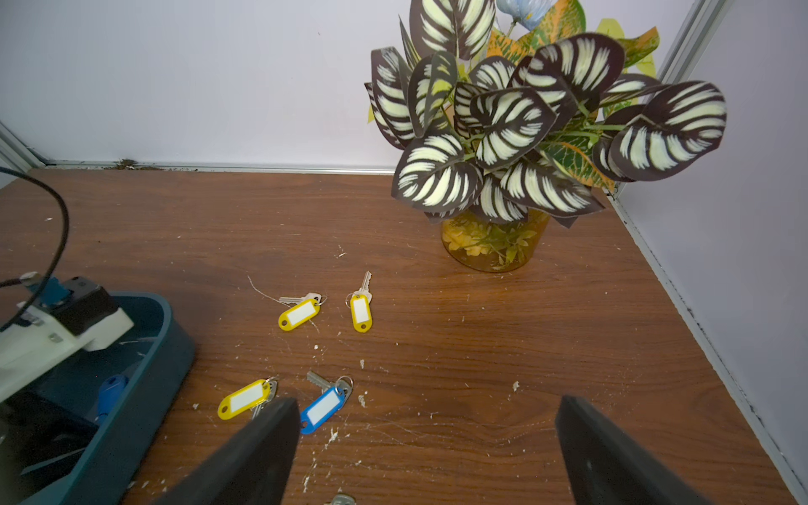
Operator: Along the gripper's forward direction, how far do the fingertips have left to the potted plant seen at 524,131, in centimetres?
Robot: 12.4 cm.
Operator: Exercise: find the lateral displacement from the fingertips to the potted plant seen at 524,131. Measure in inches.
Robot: Right 2.3 in.
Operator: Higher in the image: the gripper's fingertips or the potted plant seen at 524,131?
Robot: The potted plant seen at 524,131.
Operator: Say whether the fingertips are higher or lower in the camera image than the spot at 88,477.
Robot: Higher.
